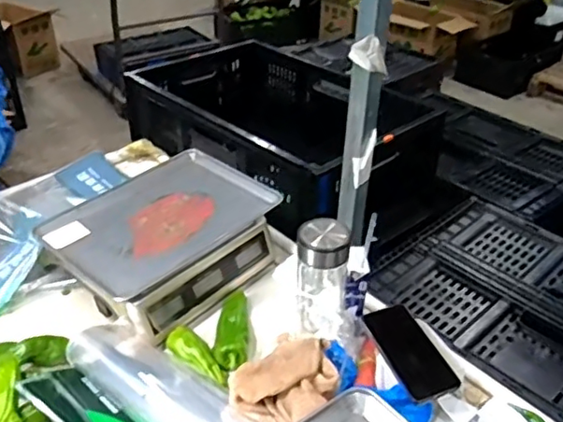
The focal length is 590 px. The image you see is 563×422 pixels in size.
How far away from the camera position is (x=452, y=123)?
150.2cm

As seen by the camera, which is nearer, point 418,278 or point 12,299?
point 12,299

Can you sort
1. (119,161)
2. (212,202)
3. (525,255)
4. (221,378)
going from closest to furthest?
(221,378) → (212,202) → (525,255) → (119,161)

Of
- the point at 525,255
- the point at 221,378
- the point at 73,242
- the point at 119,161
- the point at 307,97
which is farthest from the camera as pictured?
the point at 307,97

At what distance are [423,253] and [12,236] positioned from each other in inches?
27.09

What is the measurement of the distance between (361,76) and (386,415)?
0.427 m

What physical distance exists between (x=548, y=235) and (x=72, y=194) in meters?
0.913

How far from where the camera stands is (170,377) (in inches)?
29.91

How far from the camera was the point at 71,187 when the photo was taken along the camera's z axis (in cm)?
118.0

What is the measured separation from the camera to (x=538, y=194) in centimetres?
124.9

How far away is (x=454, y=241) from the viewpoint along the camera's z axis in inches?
42.44

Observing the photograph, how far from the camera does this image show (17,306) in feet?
3.034

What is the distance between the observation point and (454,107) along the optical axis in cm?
157.0

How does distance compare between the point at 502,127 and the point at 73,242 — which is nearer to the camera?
the point at 73,242

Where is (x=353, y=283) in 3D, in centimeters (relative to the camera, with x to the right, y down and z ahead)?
(10.1, 10.1, 82.3)

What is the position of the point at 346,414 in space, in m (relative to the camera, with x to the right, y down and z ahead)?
(0.071, 0.223, 0.650)

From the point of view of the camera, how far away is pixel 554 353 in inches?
34.74

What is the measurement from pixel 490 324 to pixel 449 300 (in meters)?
0.076

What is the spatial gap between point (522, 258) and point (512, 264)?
2.9 centimetres

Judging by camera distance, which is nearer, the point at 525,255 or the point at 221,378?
the point at 221,378

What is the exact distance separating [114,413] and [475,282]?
608mm

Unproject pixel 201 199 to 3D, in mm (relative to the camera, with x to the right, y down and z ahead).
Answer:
(-132, -19, 975)

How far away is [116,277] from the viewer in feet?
2.686
